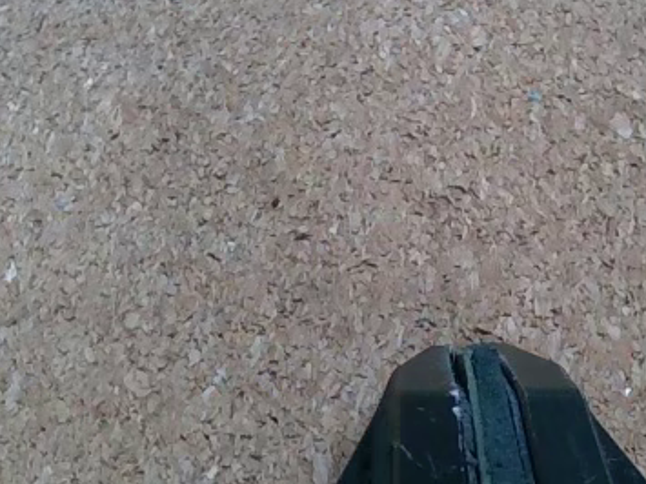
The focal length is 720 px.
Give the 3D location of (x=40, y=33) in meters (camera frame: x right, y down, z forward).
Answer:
(-0.055, -0.041, 0.151)

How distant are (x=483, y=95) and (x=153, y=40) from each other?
0.064m

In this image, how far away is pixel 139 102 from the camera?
0.138m

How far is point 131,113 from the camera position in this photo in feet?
0.452

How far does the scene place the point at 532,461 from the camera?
0.065m

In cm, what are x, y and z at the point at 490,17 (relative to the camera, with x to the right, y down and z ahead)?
(3.0, -4.0, 13.0)

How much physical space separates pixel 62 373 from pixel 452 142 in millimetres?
73

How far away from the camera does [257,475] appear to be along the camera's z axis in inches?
4.09

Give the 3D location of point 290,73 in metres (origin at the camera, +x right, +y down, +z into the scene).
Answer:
(-0.006, -0.030, 0.134)

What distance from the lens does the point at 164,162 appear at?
131 mm

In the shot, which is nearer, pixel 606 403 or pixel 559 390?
pixel 559 390

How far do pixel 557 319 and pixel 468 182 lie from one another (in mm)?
27

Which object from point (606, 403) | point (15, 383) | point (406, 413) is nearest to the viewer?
point (406, 413)

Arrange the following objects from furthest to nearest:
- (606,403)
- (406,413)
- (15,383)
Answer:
(15,383) → (606,403) → (406,413)

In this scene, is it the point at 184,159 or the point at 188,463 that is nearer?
the point at 188,463

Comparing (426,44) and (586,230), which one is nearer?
(586,230)

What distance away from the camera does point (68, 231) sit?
0.425 ft

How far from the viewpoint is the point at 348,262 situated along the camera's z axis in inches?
4.54

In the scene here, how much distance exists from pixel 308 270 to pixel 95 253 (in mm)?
37

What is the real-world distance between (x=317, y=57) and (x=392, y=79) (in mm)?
15

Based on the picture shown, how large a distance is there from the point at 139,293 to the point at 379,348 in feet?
0.135

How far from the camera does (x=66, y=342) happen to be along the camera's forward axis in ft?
0.394

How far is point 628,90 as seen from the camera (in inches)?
4.64
